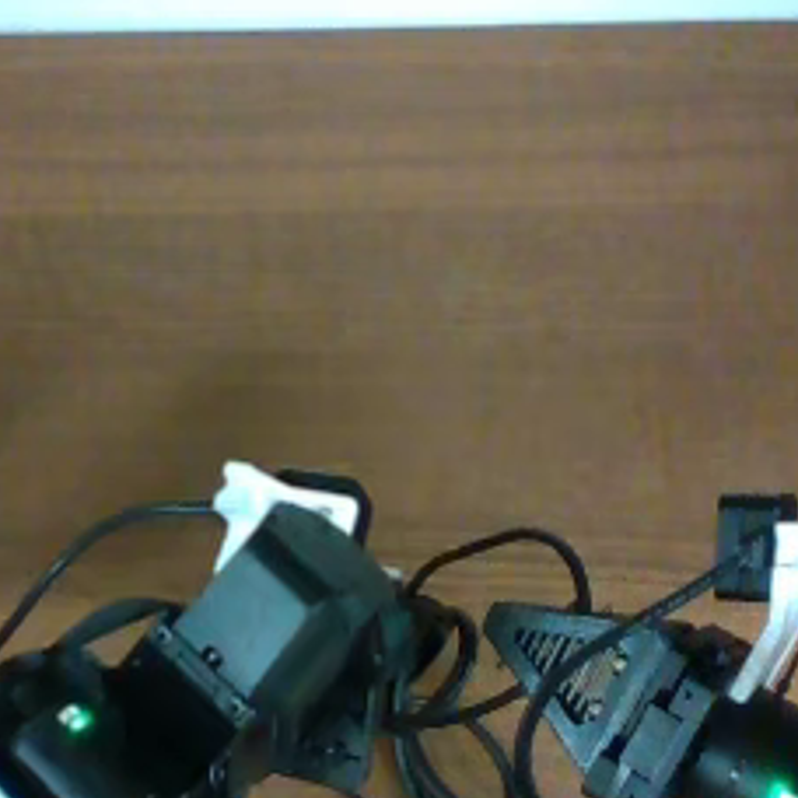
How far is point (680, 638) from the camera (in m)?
0.615
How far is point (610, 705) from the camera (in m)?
0.633
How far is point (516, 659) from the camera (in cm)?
65.8
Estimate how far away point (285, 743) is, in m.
0.636
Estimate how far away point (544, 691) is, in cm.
64.9
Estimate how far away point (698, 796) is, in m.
0.608
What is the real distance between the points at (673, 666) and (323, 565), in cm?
15.4
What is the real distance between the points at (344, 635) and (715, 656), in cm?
16.0
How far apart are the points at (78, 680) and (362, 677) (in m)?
0.170
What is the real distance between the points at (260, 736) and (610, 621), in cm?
14.9
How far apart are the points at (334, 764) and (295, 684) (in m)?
0.115
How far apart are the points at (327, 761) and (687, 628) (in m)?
0.158
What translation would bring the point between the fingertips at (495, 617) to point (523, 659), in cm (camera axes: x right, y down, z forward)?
0.9, 1.7, -1.2
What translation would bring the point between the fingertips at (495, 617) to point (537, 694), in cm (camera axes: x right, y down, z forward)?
1.4, 3.0, -1.7
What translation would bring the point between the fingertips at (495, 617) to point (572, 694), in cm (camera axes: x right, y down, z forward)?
3.0, 3.1, -0.9
